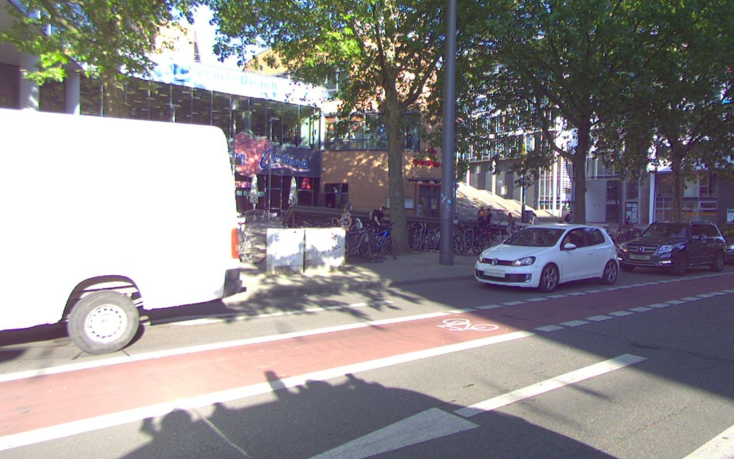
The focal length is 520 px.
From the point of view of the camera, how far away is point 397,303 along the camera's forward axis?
9.26m

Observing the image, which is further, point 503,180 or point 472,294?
point 503,180

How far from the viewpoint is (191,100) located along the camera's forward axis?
40.4 m

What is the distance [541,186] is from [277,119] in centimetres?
4011

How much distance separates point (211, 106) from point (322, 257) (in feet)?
129

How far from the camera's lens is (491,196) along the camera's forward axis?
72.7 meters

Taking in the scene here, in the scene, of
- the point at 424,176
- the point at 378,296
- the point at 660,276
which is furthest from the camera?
the point at 424,176

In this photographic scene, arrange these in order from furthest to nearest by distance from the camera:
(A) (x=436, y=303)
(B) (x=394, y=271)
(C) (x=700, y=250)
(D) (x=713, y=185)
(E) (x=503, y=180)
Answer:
(E) (x=503, y=180)
(D) (x=713, y=185)
(C) (x=700, y=250)
(B) (x=394, y=271)
(A) (x=436, y=303)

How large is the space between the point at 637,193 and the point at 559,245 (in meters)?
61.8

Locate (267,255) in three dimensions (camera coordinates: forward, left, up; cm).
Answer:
(1219, 227, -58)

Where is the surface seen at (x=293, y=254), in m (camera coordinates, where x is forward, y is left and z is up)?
(12.36, 1.70, -0.54)

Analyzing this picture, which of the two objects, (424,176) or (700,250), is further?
(424,176)

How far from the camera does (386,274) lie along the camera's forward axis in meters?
12.4

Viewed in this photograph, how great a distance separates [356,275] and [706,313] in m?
6.95

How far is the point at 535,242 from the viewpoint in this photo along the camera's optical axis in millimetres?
11628

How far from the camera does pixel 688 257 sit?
1490 cm

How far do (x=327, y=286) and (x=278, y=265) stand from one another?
1783mm

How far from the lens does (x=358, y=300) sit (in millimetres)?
9525

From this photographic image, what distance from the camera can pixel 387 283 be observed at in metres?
11.8

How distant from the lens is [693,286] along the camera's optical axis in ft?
37.9

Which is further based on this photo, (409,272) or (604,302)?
(409,272)

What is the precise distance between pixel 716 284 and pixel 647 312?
5.38 meters

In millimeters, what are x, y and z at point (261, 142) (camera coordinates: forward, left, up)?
(43568, 8665, 6929)
